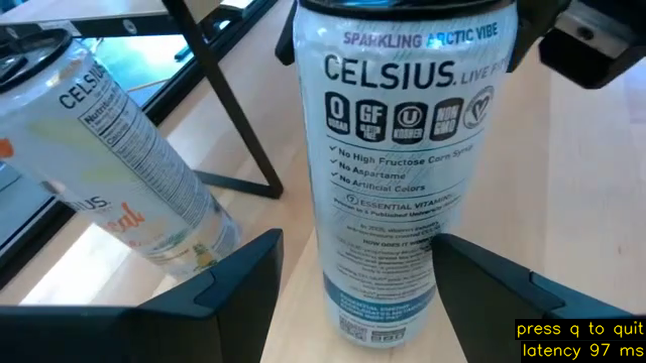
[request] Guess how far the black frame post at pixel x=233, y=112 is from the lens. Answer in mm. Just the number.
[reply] 194
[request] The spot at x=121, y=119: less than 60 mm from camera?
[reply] No.
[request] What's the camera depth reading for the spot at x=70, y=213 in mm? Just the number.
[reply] 302
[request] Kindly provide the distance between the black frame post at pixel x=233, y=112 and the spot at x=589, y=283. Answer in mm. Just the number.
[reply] 214
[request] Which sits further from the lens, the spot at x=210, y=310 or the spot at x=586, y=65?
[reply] spot at x=586, y=65
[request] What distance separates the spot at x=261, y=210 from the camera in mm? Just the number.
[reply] 252
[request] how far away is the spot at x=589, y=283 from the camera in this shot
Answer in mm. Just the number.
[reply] 166
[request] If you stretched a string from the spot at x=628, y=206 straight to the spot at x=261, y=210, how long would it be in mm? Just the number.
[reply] 233
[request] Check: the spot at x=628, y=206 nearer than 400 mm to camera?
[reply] Yes.
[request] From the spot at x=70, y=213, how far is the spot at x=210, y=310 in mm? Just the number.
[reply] 330
